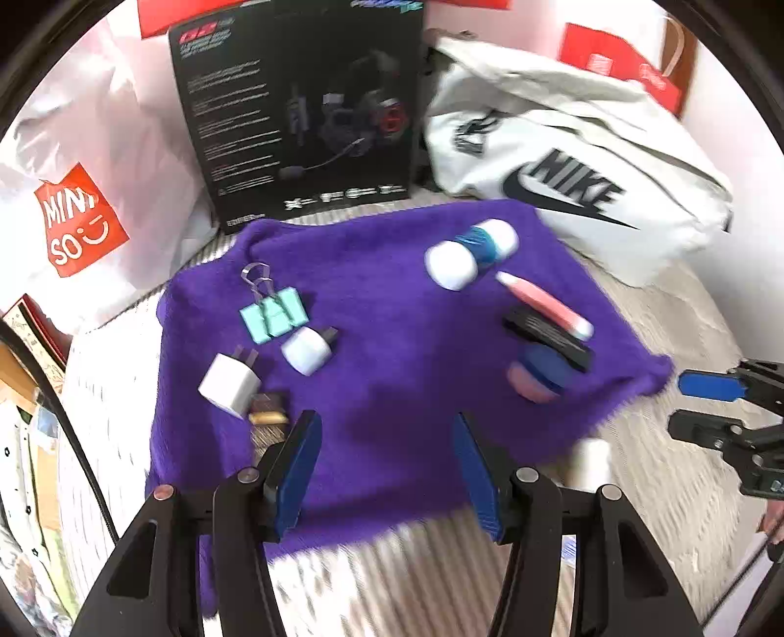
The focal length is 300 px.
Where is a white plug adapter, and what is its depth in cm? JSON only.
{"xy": [309, 348], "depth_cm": 18.0}
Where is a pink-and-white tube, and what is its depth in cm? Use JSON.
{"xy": [544, 306], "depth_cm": 21.5}
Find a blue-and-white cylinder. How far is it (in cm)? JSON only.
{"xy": [471, 255], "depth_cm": 21.0}
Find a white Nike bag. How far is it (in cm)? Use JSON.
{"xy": [588, 167], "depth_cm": 19.8}
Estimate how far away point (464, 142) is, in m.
0.24
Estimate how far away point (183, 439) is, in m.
0.14
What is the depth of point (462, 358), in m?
0.20
